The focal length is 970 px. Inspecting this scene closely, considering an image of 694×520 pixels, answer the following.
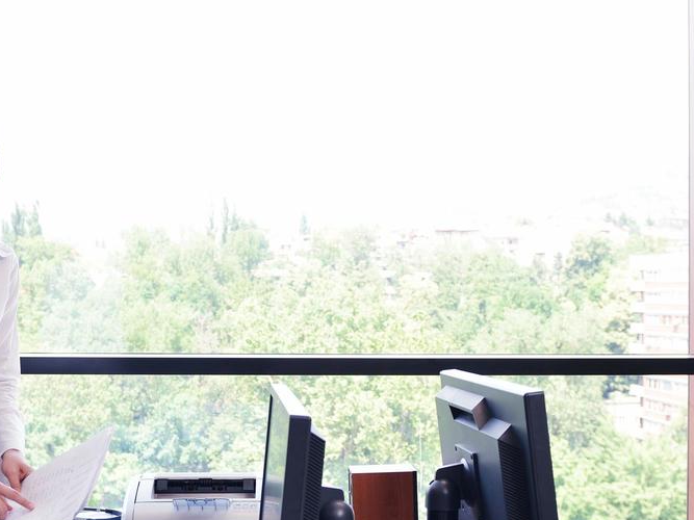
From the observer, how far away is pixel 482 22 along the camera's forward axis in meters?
3.01

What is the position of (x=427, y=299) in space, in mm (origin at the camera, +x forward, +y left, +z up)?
(2967, -242, -121)

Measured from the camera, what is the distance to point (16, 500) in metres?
1.92

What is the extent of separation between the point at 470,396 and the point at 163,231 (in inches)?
57.9

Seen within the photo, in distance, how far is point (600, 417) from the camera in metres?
3.01

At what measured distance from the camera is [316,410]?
2891 mm

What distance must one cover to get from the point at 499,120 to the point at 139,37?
1.12m

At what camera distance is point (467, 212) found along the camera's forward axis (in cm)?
298

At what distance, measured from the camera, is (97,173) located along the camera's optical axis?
9.44ft

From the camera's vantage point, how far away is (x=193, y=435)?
2.90m

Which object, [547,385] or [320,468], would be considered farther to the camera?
[547,385]

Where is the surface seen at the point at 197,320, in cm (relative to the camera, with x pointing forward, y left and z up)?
(290, 45, -18)

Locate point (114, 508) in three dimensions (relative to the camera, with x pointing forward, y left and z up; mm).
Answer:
(2608, 637, -681)

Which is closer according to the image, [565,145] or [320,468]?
[320,468]

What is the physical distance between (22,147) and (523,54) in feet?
5.06

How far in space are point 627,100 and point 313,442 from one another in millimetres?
2121

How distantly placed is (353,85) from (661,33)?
38.8 inches

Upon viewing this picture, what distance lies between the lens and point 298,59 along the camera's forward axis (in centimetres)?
296

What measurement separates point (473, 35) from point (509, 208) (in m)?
0.54

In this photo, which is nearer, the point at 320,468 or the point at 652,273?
the point at 320,468

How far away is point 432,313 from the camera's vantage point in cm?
297
